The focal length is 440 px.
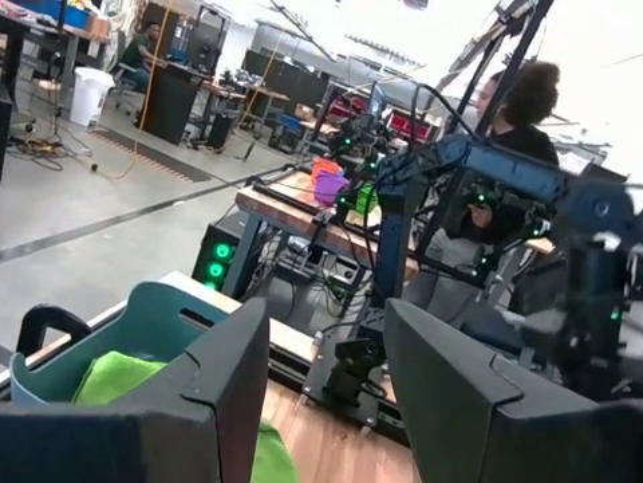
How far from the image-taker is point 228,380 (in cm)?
6.3

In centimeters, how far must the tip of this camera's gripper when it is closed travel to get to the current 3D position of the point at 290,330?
77.5

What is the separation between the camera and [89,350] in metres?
0.517

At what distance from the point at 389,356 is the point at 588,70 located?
5.571 meters

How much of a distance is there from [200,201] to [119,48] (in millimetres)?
2694

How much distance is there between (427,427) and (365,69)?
5.649 metres

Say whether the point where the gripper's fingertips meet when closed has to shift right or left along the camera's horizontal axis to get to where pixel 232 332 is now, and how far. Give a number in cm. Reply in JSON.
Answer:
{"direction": "left", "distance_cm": 2.0}

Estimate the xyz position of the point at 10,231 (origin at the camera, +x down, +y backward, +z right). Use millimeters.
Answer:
(-58, -2372, -1802)

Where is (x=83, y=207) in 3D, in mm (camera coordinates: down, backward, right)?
(-250, -3050, -1740)

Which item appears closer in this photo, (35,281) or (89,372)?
(89,372)

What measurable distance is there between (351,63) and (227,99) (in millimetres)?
1691

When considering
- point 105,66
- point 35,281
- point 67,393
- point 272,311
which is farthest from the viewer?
point 105,66

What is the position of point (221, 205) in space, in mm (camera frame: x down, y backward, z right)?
(-350, -4249, -995)

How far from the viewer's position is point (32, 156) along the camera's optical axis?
3518mm

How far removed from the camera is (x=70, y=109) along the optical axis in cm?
472.6

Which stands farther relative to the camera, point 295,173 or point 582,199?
point 295,173

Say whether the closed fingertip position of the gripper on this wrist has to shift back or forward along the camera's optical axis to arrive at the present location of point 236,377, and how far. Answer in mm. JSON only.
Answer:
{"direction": "back", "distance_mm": 44}

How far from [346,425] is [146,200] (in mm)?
3392

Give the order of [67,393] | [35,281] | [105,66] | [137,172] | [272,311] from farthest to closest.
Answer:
[105,66] > [137,172] > [272,311] > [35,281] > [67,393]

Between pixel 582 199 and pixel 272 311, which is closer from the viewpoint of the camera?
pixel 582 199

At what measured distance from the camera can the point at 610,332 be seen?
50.2cm

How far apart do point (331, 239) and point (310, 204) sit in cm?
25.8

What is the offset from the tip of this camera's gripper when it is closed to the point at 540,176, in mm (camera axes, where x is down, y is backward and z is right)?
(-99, -437, 264)

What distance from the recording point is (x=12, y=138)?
3479 mm

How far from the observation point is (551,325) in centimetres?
51.1

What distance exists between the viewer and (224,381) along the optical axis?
63mm

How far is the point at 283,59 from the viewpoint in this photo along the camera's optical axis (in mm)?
5484
